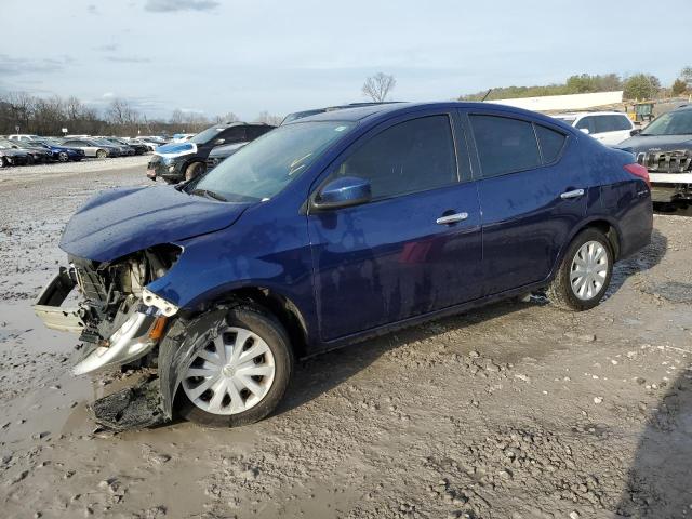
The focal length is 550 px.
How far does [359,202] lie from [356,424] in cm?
129

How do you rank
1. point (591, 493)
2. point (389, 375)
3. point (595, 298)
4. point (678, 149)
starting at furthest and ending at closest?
point (678, 149)
point (595, 298)
point (389, 375)
point (591, 493)

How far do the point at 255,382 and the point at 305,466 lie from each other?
23.5 inches

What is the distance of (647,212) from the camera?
498 centimetres

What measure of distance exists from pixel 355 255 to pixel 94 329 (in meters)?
1.61

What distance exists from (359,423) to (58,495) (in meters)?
1.56

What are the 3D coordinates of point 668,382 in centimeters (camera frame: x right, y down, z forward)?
(203, 77, 345)

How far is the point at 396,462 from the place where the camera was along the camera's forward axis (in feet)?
9.14

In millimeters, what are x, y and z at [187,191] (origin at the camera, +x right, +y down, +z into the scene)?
(-1160, -495, 4023)

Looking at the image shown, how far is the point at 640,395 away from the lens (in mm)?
3312

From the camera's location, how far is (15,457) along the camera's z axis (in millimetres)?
2938

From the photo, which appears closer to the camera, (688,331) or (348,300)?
(348,300)

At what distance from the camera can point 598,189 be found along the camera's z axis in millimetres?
4496

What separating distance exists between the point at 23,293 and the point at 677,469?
5.87m

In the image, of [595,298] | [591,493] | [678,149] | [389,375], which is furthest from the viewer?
[678,149]

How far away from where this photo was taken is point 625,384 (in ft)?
11.3

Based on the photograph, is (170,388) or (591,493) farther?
(170,388)

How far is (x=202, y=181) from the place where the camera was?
4203 millimetres

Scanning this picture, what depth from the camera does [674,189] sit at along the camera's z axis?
811cm

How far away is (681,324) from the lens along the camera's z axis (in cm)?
431

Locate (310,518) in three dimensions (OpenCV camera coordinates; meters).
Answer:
(-0.16, 1.14, 2.43)

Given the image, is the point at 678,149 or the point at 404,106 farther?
the point at 678,149

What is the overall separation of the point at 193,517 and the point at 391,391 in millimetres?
1445
